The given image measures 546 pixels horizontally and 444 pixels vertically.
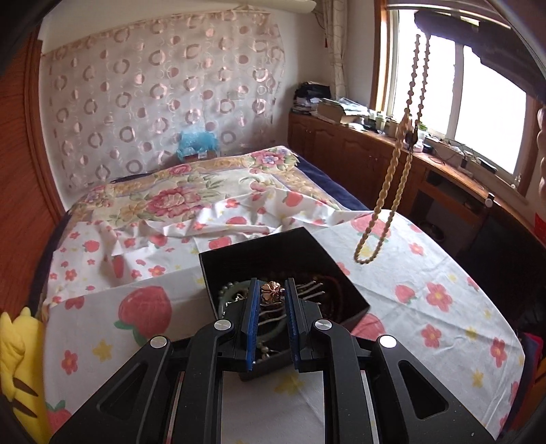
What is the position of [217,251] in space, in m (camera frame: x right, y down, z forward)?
(-0.058, 0.020, 0.216)

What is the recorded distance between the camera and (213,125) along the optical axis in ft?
5.69

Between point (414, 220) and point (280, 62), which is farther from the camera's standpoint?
point (280, 62)

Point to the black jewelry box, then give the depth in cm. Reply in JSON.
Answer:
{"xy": [290, 249], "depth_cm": 25.2}

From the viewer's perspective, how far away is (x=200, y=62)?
4.240 ft

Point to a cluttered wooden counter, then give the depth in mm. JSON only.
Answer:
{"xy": [358, 137], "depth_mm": 1357}

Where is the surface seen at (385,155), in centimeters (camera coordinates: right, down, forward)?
(76.4, -51.8, 120.5)

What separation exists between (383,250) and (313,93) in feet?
6.47

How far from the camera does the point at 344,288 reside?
19.8 centimetres

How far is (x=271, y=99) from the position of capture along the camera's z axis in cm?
177.5

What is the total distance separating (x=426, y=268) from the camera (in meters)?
0.28

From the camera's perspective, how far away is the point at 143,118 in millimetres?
1359

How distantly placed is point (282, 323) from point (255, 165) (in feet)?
3.85

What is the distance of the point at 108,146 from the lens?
1.30 m

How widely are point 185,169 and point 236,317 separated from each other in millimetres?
1255

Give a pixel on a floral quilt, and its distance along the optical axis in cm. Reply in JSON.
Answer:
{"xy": [191, 195], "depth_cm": 96.5}

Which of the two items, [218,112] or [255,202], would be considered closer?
[255,202]

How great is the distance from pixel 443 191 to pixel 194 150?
193.8 cm

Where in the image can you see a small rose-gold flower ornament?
[272,291]

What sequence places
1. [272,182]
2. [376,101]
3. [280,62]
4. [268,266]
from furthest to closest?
[280,62]
[376,101]
[272,182]
[268,266]

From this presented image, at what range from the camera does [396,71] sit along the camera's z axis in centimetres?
123.5
